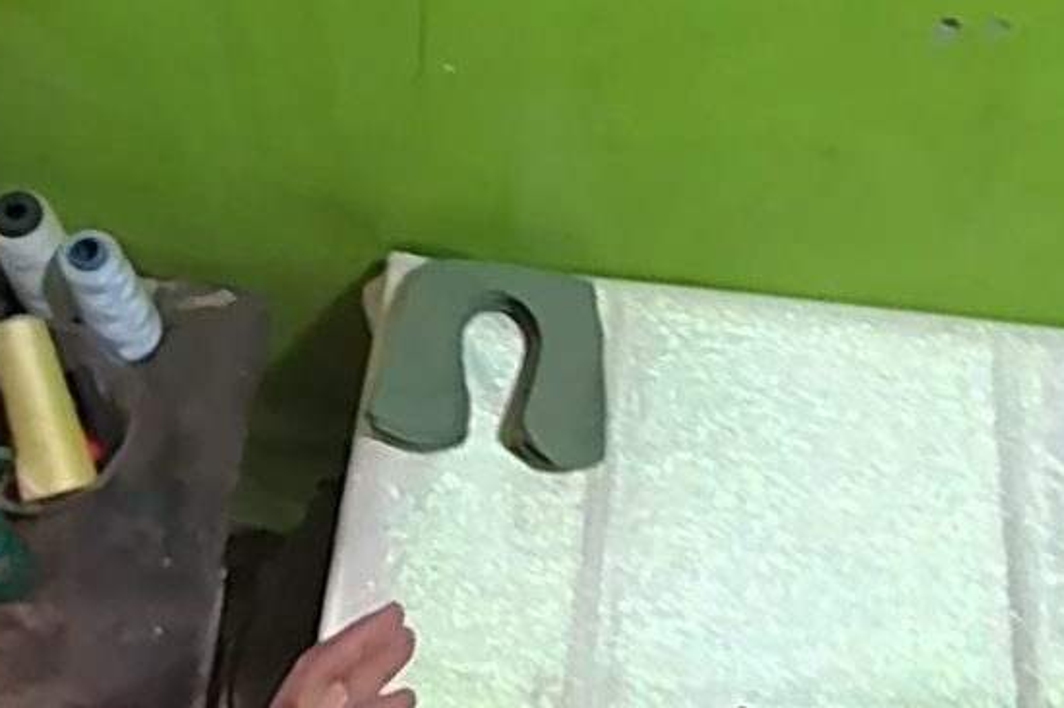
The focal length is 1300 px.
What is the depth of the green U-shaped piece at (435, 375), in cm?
86.1
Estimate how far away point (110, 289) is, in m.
0.813
